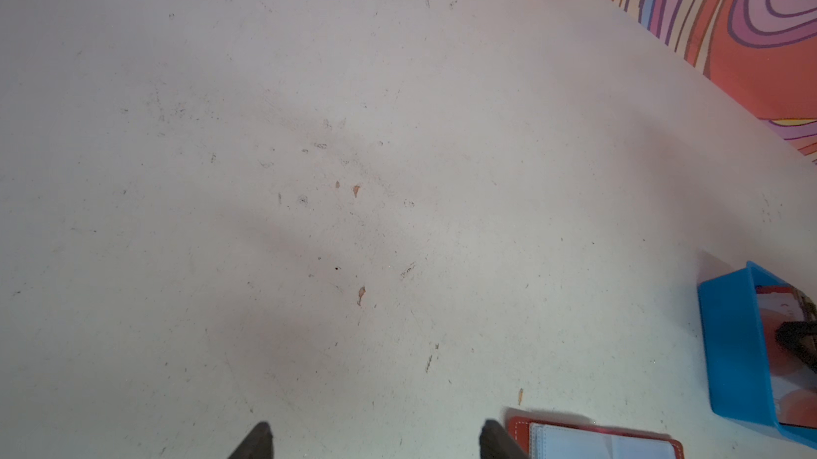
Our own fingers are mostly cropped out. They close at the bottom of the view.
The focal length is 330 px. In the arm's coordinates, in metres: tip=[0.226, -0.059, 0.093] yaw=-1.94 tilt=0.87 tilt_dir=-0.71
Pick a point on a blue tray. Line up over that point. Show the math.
Blue tray: pixel (736, 349)
Where the gripper would land: (311, 416)
Error right in the picture ~ 0.329 m
Error up in the picture ~ 0.035 m
Picture right, in the arm's axes = (cos(yaw), sin(yaw)) = (cos(-1.94), sin(-1.94)) = (-0.361, -0.933)
Picture up, in the arm's axes = (-sin(yaw), cos(yaw)) = (0.933, -0.361)
Move = error right * picture right + error up * picture up = 0.329 * (-0.361, -0.933) + 0.035 * (0.933, -0.361) = (-0.086, -0.320) m
New position = tip + move = (0.226, -0.059) + (-0.086, -0.320) = (0.140, -0.379) m
Length of the move = sqrt((-0.086)**2 + (-0.320)**2) = 0.331 m
Lined up before the move (within 0.02 m)? 0.331 >= 0.02, so no
